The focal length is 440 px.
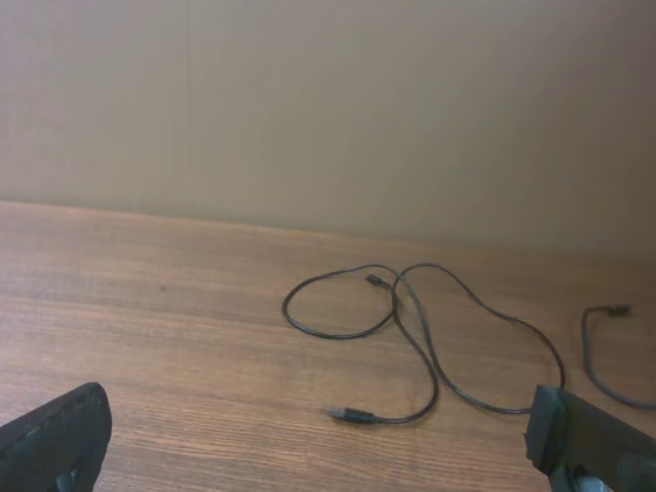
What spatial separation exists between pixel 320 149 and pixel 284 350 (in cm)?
30.2

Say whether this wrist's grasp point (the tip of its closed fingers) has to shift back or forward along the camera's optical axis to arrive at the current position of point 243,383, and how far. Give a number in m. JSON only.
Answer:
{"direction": "forward", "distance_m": 0.260}

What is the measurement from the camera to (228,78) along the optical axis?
1.854 feet

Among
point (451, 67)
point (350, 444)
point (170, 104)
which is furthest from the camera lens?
point (170, 104)

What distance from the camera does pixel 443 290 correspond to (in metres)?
0.513

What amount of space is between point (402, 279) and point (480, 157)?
20.3 cm

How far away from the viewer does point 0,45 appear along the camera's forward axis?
0.565 meters

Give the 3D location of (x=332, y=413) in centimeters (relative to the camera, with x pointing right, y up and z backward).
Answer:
(0.4, -12.6, -33.3)

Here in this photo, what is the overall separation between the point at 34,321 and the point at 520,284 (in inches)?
20.47

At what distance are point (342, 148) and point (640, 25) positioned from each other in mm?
376

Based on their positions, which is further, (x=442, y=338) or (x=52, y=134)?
(x=52, y=134)

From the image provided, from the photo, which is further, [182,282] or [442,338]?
[182,282]

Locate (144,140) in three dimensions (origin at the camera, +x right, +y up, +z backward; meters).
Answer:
(-0.253, 0.146, -0.606)

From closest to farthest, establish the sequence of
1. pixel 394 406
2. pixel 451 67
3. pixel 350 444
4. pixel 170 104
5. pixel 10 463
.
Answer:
pixel 10 463 < pixel 350 444 < pixel 394 406 < pixel 451 67 < pixel 170 104

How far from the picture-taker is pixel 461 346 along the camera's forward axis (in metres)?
0.419

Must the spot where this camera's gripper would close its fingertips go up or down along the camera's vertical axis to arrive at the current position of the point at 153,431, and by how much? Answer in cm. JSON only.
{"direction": "down", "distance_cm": 9.4}

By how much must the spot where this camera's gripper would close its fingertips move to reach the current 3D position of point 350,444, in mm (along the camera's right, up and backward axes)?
(16, -104, -215)

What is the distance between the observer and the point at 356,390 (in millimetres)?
358

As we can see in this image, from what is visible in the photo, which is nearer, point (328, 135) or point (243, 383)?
point (243, 383)

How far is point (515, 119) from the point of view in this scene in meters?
0.564

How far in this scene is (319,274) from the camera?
524 mm

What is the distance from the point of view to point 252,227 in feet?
2.056

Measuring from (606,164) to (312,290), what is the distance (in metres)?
0.425

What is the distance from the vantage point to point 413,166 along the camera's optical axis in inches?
23.56

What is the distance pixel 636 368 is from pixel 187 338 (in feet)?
1.359

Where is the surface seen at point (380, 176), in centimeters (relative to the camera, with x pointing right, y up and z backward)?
(7.2, 9.4, -60.8)

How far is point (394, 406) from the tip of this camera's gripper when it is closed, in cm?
27.0
